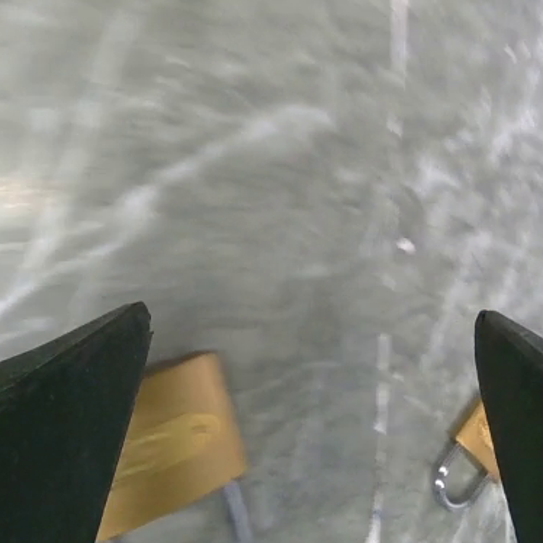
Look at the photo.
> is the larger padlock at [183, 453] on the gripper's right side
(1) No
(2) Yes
(1)
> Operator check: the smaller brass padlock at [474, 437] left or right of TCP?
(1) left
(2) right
(2)
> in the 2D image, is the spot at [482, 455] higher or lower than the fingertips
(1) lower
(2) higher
(1)
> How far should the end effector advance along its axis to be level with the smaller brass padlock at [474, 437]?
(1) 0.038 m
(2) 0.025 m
(2)
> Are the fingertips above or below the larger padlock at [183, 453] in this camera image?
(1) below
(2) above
(2)
